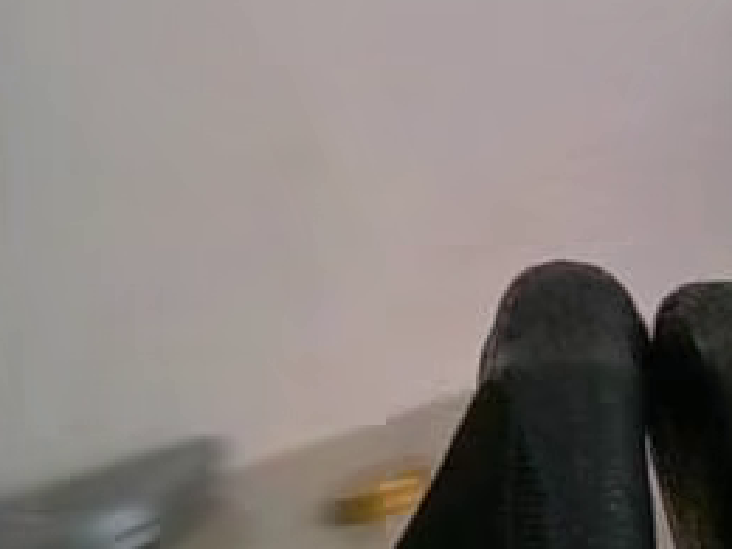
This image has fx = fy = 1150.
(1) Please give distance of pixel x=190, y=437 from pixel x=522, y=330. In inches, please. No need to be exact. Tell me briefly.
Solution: Straight line: 24 inches.
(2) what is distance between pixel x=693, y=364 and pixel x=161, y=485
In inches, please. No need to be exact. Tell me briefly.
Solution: I'd say 20 inches.
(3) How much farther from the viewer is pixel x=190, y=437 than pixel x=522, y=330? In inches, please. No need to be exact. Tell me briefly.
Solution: The gap is 24 inches.
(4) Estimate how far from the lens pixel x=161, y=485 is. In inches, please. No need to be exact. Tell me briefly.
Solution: Depth: 23 inches.
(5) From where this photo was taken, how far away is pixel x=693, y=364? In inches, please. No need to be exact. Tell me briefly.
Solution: Somewhere near 3 inches.
